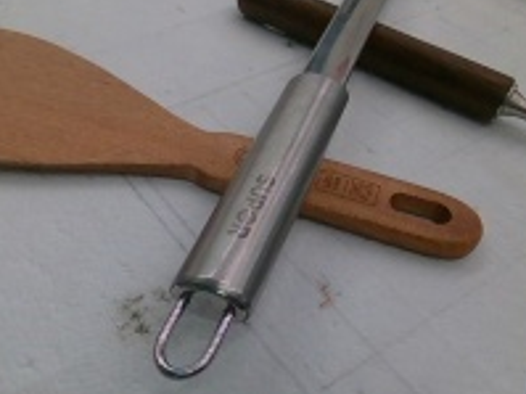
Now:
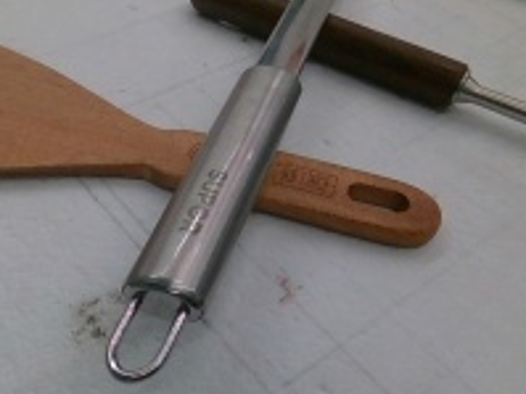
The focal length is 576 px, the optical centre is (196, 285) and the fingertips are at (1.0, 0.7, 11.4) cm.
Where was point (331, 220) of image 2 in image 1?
[373, 229]
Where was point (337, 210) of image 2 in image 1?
[379, 219]
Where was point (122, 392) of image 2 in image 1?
[165, 388]
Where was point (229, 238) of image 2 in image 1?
[275, 243]
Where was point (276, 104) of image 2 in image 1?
[323, 112]
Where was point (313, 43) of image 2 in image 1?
[360, 52]
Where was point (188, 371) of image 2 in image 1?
[229, 371]
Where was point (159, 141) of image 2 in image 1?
[205, 143]
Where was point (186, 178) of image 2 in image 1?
[233, 181]
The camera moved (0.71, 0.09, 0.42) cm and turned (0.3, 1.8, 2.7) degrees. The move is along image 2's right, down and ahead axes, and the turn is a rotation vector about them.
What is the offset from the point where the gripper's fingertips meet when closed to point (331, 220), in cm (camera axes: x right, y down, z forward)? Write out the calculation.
In image 1: (373, 229)
Lens distortion: small
With the camera's turn undone = (373, 229) rotated by (-0.3, -1.8, -2.7) degrees = (351, 225)
Disparity in x = 351 - 331 = 20 px
Pixels from centre = 351 - 196 = 155 px
Depth = (focal length * move right - pixels from centre * move ahead) / disparity = (576 * 0.71 - 155 * 0.42) / 20 = (408.96 - 65.1) / 20 = 343.86 / 20 = 17.2 cm
Right of the camera = (x - centre x) * depth / focal length = (331 - 196) * 17.2 / 576 = 4.0 cm
Down from the camera = (y - centre y) * depth / focal length = (220 - 285) * 17.2 / 576 = -1.9 cm
Offset = (right, down, depth) - fingertips = (4.0, -1.9, 17.2) - (1.0, 0.7, 11.4) = (3.0, -2.6, 5.8) cm
Is that point where the fingertips would close? no
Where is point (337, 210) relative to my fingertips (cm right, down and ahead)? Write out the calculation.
In image 1: (379, 219)
Lens distortion: small
With the camera's turn undone = (379, 219) rotated by (-0.3, -1.8, -2.7) degrees = (356, 215)
Disparity in x = 356 - 337 = 19 px
Pixels from centre = 356 - 196 = 160 px
Depth = (focal length * move right - pixels from centre * move ahead) / disparity = (576 * 0.71 - 160 * 0.42) / 19 = (408.96 - 67.2) / 19 = 341.76 / 19 = 18.0 cm
Right of the camera = (x - centre x) * depth / focal length = (337 - 196) * 18.0 / 576 = 4.4 cm
Down from the camera = (y - centre y) * depth / focal length = (210 - 285) * 18.0 / 576 = -2.3 cm
Offset = (right, down, depth) - fingertips = (4.4, -2.3, 18.0) - (1.0, 0.7, 11.4) = (3.4, -3.0, 6.6) cm
Is that point where the fingertips would close? no
